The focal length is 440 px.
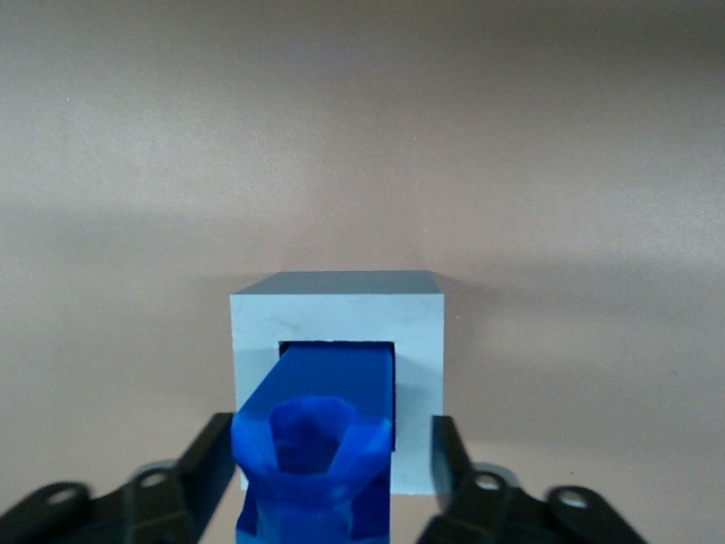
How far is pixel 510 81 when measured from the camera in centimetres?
24.9

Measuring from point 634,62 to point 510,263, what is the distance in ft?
0.438

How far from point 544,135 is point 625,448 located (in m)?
0.197

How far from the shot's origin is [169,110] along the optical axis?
0.843 ft

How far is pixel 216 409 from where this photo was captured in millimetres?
273

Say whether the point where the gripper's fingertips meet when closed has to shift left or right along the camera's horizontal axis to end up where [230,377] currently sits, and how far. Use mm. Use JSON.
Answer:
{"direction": "left", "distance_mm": 75}

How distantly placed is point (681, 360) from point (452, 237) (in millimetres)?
158

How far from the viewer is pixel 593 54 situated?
0.810ft

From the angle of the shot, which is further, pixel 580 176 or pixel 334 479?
pixel 580 176

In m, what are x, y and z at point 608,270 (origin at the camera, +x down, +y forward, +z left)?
(-0.001, 0.257, -0.143)

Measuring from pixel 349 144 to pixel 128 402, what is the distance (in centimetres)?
21.3

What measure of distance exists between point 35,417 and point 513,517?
0.310 metres

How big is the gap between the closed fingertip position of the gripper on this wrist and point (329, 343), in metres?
0.039

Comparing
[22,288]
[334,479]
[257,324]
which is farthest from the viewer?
[22,288]

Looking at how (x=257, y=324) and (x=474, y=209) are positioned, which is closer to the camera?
(x=257, y=324)

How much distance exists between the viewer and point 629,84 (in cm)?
24.8

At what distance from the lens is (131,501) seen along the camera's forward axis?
0.094 m

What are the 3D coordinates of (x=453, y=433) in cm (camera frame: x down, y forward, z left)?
(4.8, 13.0, -2.6)

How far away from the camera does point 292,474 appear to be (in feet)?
0.365

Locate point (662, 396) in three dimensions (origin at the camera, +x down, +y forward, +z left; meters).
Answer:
(0.075, 0.263, -0.179)

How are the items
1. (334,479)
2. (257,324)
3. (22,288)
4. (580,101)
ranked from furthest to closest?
1. (22,288)
2. (580,101)
3. (257,324)
4. (334,479)

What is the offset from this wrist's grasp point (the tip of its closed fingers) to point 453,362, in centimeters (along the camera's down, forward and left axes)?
(0.1, 11.0, -6.2)

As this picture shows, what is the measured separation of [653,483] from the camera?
26.7cm

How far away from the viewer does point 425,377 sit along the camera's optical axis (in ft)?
0.605

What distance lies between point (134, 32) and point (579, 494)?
0.308m

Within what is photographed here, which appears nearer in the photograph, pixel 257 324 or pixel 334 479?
pixel 334 479

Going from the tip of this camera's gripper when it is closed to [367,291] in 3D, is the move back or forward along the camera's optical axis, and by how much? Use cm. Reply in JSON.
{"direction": "forward", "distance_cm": 3.3}
